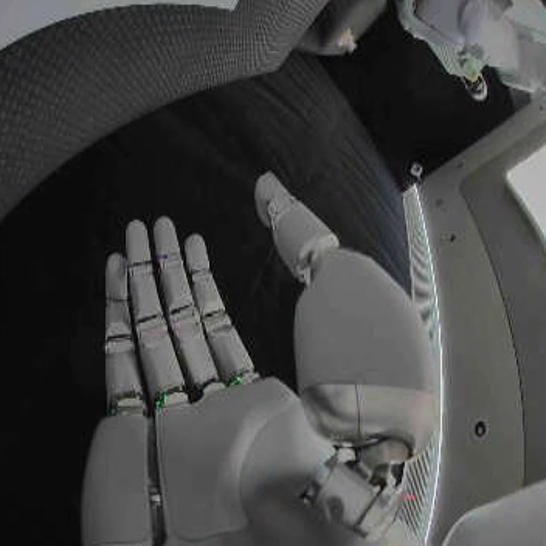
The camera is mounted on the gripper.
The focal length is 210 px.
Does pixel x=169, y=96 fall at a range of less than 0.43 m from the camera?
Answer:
Yep
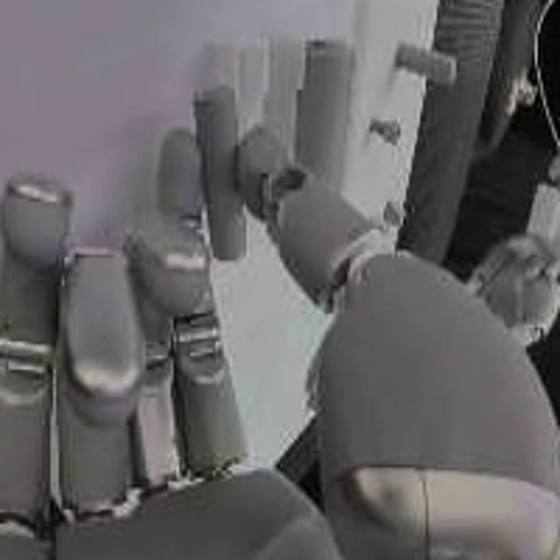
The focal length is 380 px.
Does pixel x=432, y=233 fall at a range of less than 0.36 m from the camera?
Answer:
Nope
